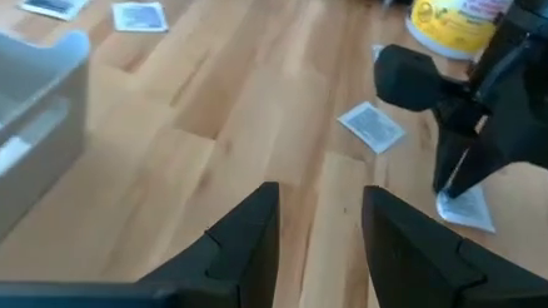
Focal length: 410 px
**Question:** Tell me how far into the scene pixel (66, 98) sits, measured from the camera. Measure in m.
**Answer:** Estimated at 0.236 metres.

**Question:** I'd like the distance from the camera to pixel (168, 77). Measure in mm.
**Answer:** It's about 363 millimetres away.

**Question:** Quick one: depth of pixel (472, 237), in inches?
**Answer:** Approximately 12.6 inches.

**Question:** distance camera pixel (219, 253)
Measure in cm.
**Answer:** Somewhere near 6.9 centimetres.

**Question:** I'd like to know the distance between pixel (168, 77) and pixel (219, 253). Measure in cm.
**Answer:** Estimated: 31.9 centimetres.

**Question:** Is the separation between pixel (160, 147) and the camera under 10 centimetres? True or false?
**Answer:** False

